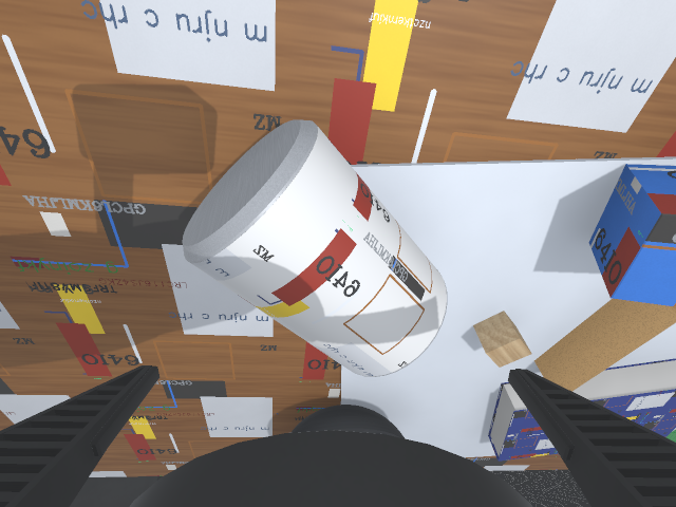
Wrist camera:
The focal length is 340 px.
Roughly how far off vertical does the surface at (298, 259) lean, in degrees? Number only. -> 74
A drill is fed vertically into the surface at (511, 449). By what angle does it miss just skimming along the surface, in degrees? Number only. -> 90
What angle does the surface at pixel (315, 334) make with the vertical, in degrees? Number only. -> 69
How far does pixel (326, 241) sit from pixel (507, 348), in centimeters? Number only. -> 18.7
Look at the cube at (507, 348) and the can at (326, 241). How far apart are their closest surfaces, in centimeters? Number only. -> 9.5
